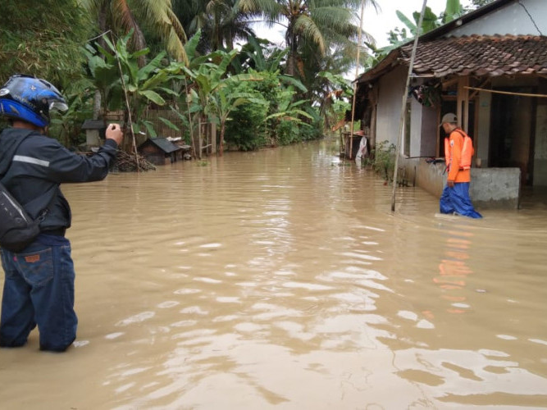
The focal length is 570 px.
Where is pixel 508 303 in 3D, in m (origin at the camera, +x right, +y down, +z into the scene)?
(1.89, 0.79, 4.59)

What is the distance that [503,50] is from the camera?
1070 centimetres

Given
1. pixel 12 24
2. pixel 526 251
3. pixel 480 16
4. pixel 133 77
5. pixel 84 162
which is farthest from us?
pixel 133 77

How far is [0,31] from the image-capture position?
309 inches

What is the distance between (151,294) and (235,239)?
7.24 feet

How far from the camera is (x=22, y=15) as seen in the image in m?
8.15

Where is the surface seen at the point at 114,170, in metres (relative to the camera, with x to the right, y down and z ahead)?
(-4.32, -0.92, 15.40)

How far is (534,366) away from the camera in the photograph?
346 cm

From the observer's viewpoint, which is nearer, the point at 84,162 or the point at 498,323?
the point at 84,162

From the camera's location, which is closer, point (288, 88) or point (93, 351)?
point (93, 351)

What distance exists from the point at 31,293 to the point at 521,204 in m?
8.85

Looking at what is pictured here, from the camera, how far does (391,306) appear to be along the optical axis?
4544 millimetres

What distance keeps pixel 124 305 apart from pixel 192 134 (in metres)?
15.2

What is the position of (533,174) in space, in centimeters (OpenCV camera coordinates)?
(565, -67, 1240)

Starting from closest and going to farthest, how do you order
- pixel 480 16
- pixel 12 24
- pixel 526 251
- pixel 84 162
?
1. pixel 84 162
2. pixel 526 251
3. pixel 12 24
4. pixel 480 16

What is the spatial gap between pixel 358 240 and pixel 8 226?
14.9 ft

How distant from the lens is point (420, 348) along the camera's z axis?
12.2ft

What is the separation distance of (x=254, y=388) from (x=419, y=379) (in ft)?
3.14

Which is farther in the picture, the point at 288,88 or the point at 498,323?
the point at 288,88

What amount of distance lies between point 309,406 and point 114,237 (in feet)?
15.2

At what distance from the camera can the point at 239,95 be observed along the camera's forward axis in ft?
67.2

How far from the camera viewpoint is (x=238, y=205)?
9.67 meters

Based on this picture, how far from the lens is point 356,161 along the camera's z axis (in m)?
19.8
